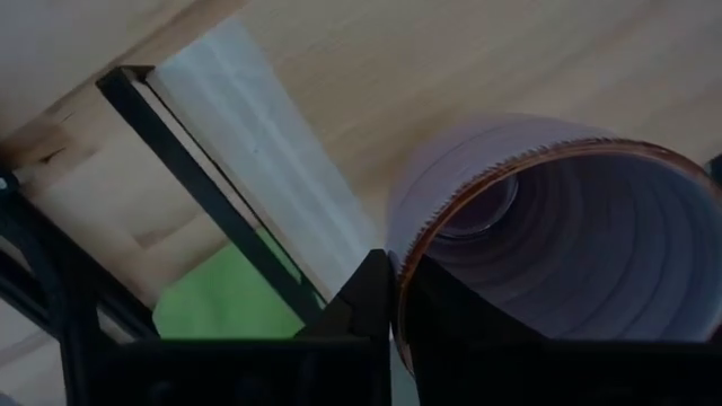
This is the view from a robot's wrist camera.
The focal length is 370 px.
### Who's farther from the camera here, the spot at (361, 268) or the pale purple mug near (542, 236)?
pale purple mug near (542, 236)

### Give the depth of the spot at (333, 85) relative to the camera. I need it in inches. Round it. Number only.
7

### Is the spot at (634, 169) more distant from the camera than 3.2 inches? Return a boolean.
true

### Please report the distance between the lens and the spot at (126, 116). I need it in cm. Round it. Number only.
14

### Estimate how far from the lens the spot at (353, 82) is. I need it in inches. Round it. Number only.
7

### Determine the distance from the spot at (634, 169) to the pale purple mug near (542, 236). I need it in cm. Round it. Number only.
5

